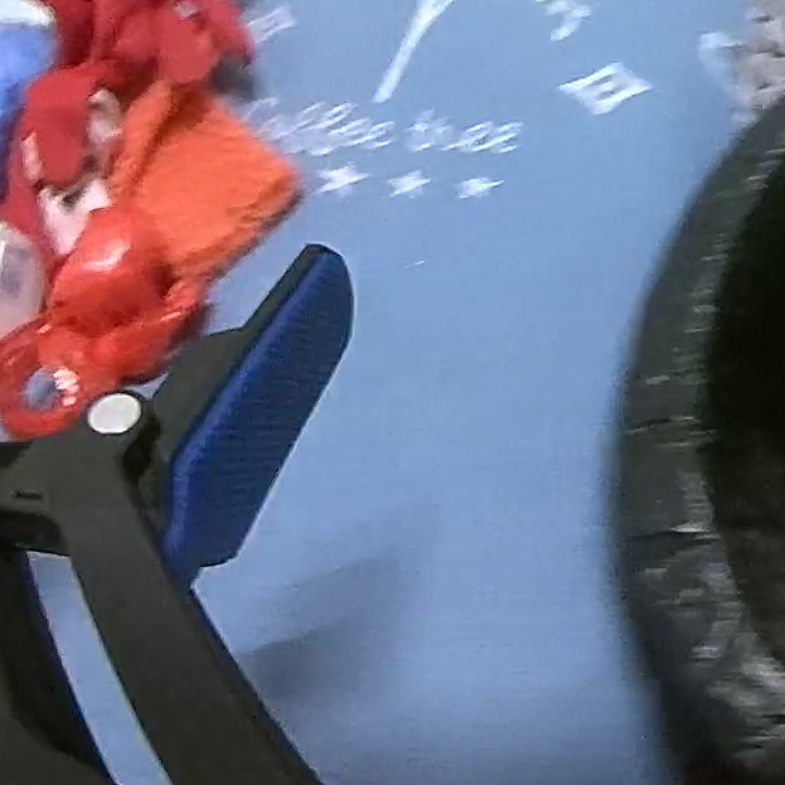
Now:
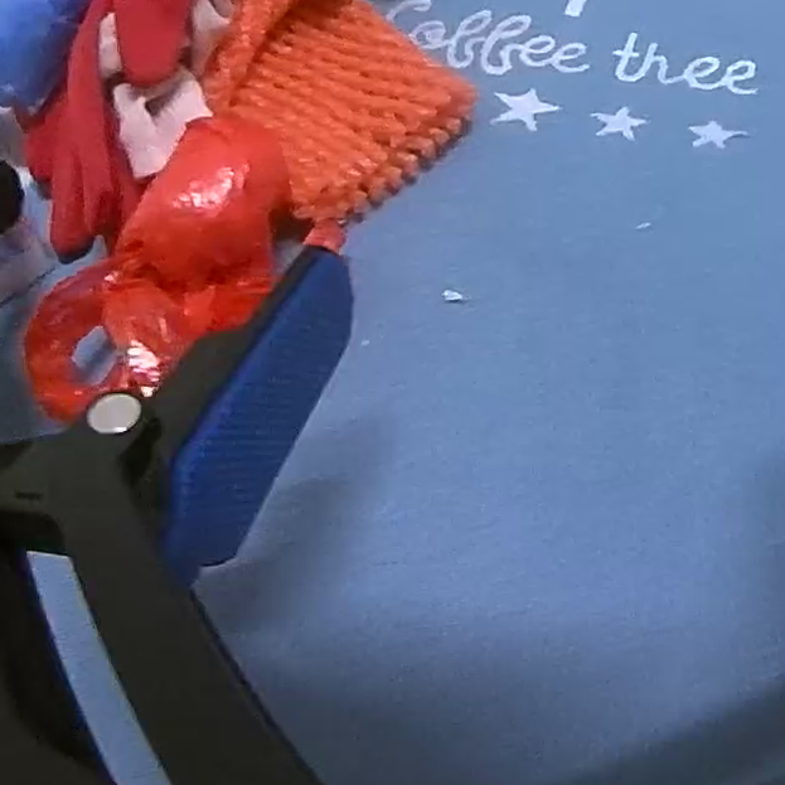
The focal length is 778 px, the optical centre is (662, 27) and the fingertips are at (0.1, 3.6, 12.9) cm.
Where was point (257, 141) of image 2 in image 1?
[139, 220]
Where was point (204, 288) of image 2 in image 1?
[110, 331]
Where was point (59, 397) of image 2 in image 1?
[17, 421]
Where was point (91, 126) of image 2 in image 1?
[25, 220]
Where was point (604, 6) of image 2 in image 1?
[408, 90]
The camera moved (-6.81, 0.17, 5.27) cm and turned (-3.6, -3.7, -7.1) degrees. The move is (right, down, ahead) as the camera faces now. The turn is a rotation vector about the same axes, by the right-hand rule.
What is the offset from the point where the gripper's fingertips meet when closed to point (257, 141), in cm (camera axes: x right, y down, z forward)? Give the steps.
Same point in image 1: (139, 220)
Lens distortion: too large to triangulate
Depth by eye: about 17.6 cm
Right of the camera: about -10.2 cm
Down from the camera: about 2.9 cm
Offset = (right, down, depth) - fingertips = (-10.2, 2.9, 17.6) - (0.1, 3.6, 12.9) = (-10.3, -0.7, 4.7) cm
Between the fingers? no
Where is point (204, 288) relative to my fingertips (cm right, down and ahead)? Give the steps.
Same point in image 1: (110, 331)
Lens distortion: too large to triangulate
Depth by eye: about 15.8 cm
Right of the camera: about -11.2 cm
Down from the camera: about 6.4 cm
Offset = (right, down, depth) - fingertips = (-11.2, 6.4, 15.8) - (0.1, 3.6, 12.9) = (-11.3, 2.8, 2.9) cm
Between the fingers? no
